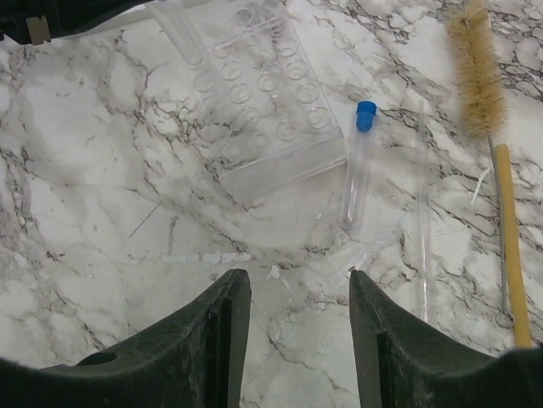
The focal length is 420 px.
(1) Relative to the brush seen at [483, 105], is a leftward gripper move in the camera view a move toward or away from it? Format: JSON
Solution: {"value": "away from"}
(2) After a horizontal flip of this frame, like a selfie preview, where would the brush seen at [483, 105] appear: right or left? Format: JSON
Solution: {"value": "left"}
